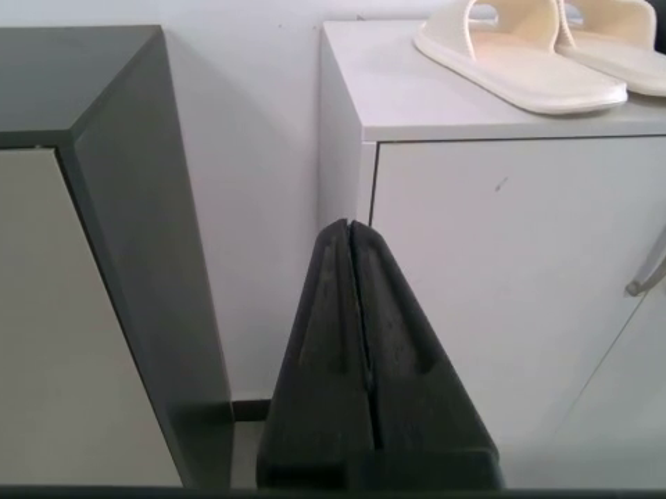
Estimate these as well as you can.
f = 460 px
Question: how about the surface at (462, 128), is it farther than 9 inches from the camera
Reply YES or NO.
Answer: YES

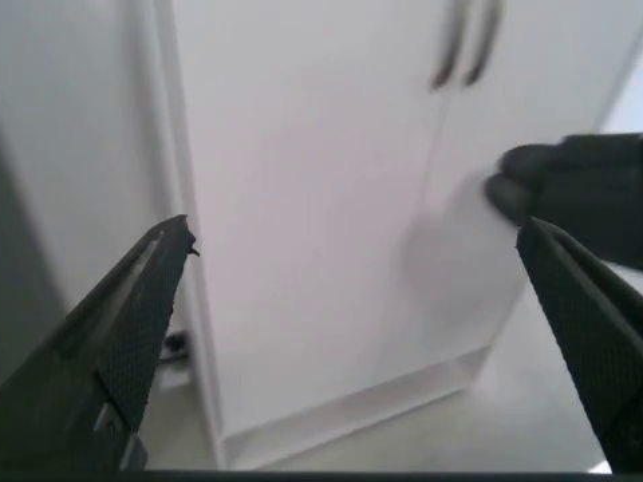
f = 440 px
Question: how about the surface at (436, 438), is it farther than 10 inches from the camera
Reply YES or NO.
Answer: YES

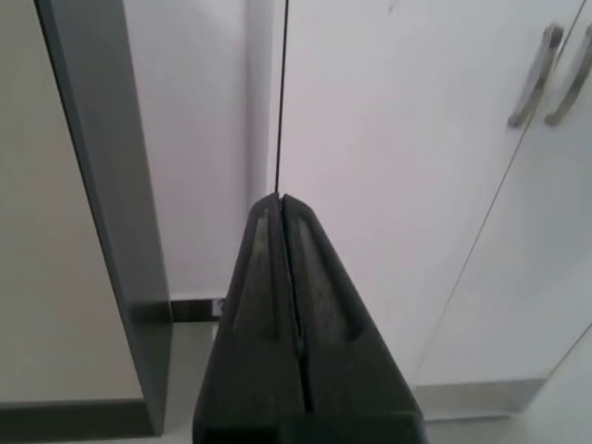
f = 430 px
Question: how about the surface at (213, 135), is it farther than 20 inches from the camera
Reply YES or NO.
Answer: YES

